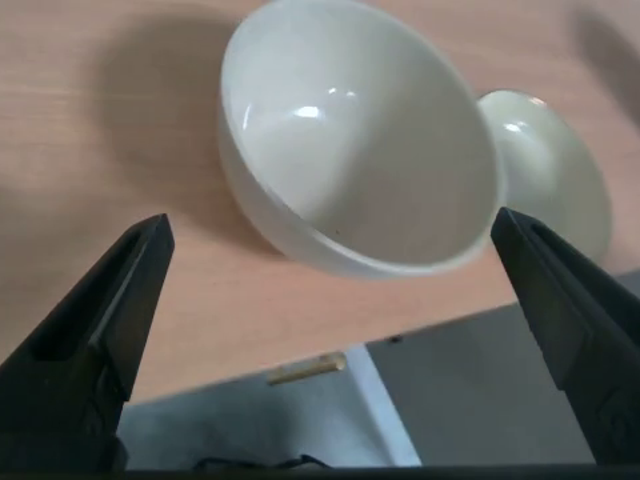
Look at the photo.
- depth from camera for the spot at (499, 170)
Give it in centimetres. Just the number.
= 21.8
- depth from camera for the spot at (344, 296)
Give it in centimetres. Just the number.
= 23.1
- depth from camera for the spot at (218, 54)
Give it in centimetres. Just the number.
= 26.3
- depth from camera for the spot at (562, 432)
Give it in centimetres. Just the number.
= 64.1
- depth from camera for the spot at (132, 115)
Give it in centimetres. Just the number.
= 21.9
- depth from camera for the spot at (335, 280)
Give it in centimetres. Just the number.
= 23.2
